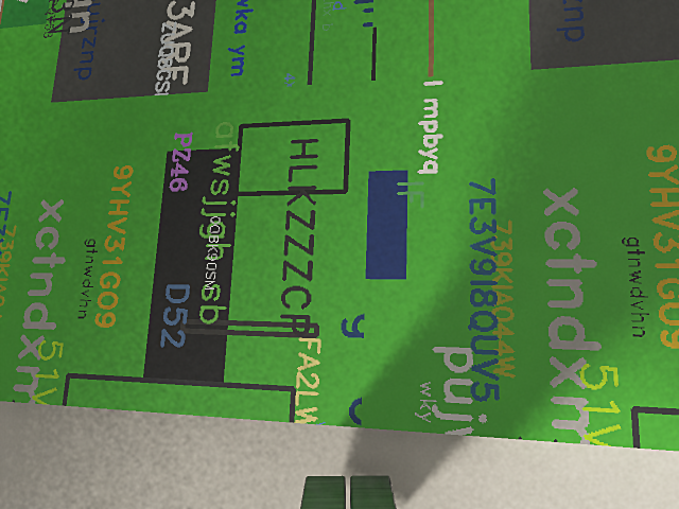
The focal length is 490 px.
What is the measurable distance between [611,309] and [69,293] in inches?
4.61

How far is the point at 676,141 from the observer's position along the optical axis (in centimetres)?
9.5

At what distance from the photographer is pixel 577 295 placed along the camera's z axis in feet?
0.308

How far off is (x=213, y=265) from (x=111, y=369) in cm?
3.3

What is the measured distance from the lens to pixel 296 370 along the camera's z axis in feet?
0.334

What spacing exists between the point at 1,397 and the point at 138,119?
73 mm

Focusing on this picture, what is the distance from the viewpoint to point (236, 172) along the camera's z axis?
0.370 ft

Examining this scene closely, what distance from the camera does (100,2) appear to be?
130 millimetres

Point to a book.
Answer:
[346,213]

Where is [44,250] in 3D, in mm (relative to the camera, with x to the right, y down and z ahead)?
(-72, -1, 119)

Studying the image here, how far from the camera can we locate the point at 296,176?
110mm

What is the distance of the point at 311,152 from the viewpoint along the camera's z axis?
0.361 feet

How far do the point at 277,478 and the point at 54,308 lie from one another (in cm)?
6.5

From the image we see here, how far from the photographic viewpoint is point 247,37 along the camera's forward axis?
11.9 centimetres

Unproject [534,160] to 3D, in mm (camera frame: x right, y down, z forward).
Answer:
(40, -19, 100)
